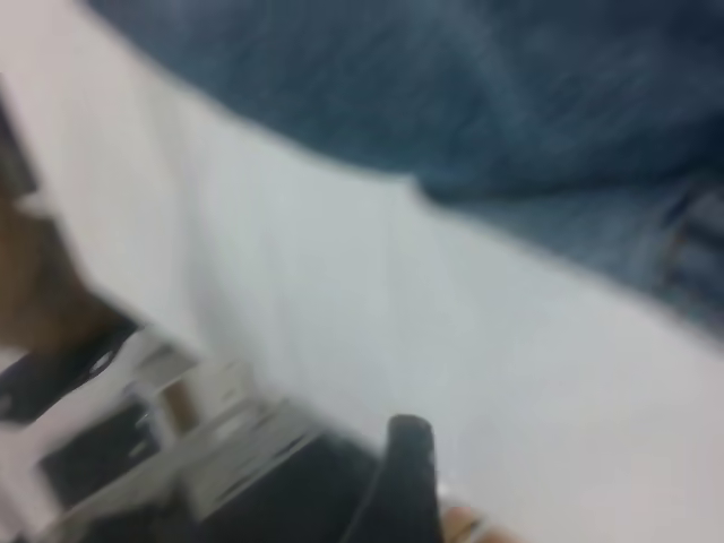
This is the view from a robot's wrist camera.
Tell me which of the spot at column 420, row 437 and the spot at column 72, row 454 sits nearer to the lens. The spot at column 420, row 437
What's the depth to the spot at column 460, row 439? Roughly is fine. 12 inches
Tell me how far into the scene the spot at column 184, row 490 sits, measured from the camera. Roughly is fine. 57 inches
What's the depth to the spot at column 298, row 252? Roughly is fine. 14 inches
Looking from the camera, how much further away is the spot at column 82, row 208 than the spot at column 634, row 387? Roughly is fine. 20 inches
